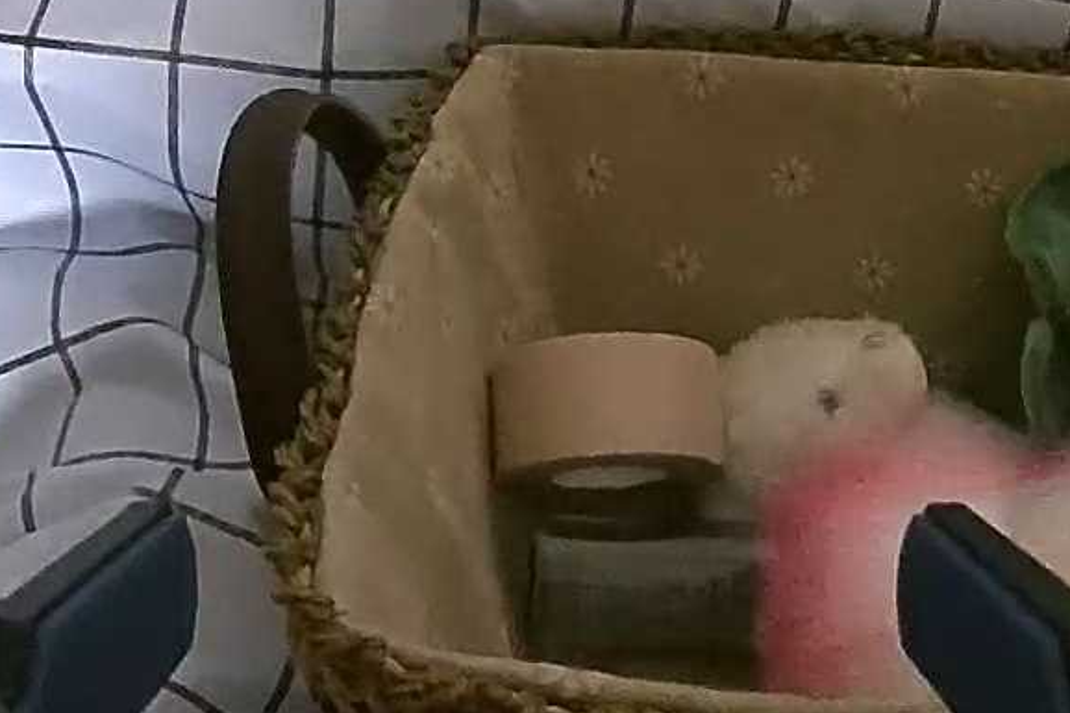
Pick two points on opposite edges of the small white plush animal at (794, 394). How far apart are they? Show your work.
Real span ≈ 4.3 cm
Endpoints: (723, 431), (908, 336)
Apparent span = sqrt((908 - 723)^2 + (431 - 336)^2) = 208 px
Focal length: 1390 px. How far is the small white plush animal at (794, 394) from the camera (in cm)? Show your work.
Distance = focal length * real span / apparent span = 1390 * 4.3 / 208 = 28.7 cm
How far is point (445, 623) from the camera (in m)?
0.218
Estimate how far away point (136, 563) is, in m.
0.115
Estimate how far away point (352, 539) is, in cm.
19.2
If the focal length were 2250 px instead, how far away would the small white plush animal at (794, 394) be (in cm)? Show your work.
Distance = focal length * real span / apparent span = 2250 * 4.3 / 208 = 46.5 cm
